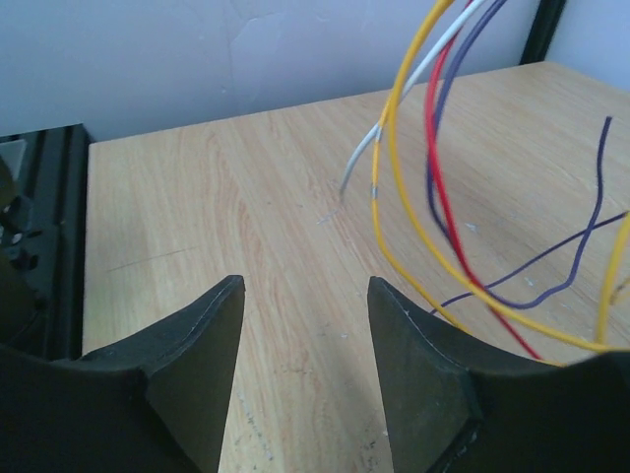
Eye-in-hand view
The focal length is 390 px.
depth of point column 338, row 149 435 millimeters
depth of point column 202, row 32 471 millimeters
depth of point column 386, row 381 115 millimeters
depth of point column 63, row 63 438 millimeters
